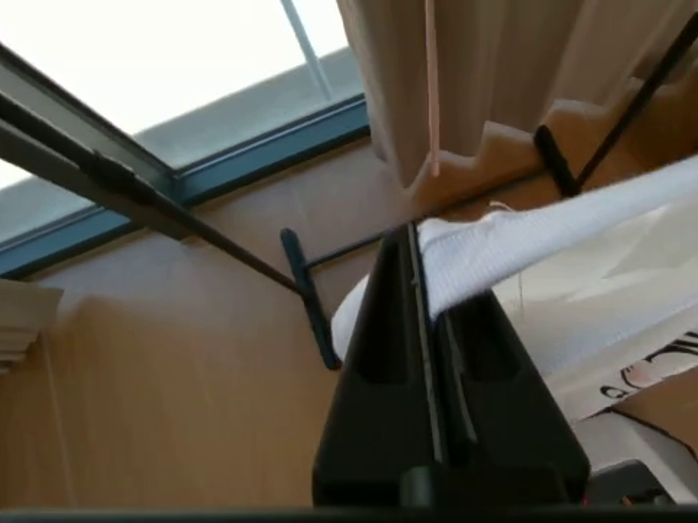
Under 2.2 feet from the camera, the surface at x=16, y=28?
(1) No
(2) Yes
1
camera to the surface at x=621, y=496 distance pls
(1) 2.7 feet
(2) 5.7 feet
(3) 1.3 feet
1
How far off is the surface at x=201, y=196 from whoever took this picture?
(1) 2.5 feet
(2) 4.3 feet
2
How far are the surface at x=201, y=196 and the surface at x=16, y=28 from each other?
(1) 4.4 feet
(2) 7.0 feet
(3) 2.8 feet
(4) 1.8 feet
4
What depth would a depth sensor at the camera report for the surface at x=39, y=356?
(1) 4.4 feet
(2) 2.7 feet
1
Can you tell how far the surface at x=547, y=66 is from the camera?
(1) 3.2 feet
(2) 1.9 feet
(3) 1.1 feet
1
